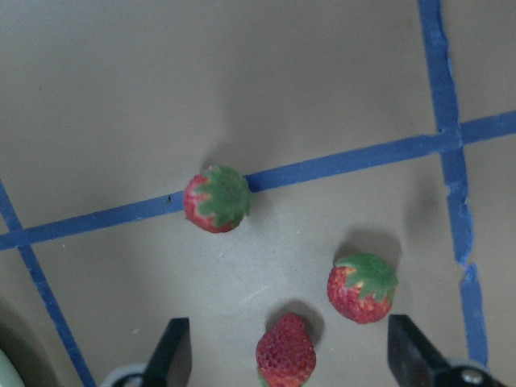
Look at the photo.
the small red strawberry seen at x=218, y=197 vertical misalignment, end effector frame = 56 millimetres up
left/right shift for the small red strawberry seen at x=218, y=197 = 30 millimetres to the left
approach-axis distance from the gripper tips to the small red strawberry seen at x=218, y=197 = 8 millimetres
